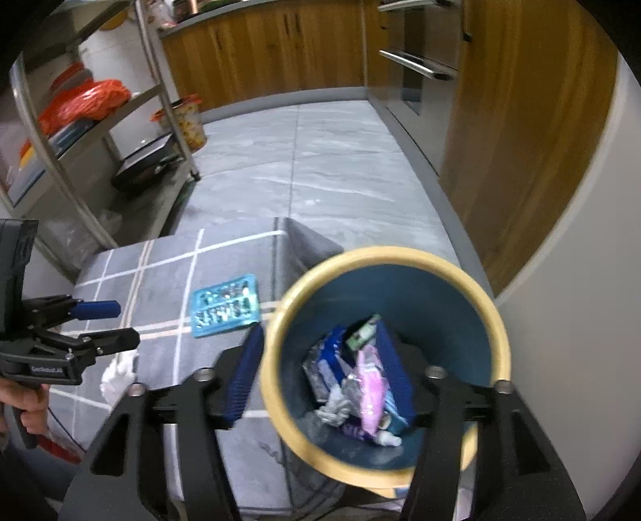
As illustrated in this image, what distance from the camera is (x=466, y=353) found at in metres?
0.255

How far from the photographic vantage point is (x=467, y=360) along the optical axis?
0.250 meters

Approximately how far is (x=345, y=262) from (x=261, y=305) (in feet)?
0.368

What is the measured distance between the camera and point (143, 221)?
0.616 metres

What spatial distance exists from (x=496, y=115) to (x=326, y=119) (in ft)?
3.397

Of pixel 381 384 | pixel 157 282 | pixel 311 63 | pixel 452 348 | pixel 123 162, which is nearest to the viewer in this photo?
pixel 381 384

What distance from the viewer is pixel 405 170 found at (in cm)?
81.4

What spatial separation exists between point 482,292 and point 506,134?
0.289 metres

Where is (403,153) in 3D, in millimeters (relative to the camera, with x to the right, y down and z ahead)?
(326, -449, 886)

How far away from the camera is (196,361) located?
253 mm

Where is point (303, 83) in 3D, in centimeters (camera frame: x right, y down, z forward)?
(-12.0, -111.6, 121.8)

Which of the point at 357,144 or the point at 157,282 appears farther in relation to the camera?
the point at 357,144

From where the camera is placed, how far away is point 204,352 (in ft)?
0.849

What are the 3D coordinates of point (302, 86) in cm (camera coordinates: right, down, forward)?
(-12.6, -110.5, 123.4)

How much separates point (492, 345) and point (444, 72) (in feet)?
1.966

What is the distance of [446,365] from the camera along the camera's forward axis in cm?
30.6

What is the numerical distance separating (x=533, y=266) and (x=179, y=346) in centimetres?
42.3

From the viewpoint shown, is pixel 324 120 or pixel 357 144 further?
pixel 324 120

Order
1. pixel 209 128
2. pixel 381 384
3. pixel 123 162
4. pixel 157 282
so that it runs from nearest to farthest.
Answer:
pixel 381 384 < pixel 157 282 < pixel 123 162 < pixel 209 128

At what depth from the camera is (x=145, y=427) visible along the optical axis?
0.141 feet

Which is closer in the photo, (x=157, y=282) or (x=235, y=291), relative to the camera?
(x=235, y=291)

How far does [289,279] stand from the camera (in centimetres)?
31.9

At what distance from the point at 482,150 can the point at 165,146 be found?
0.936 meters
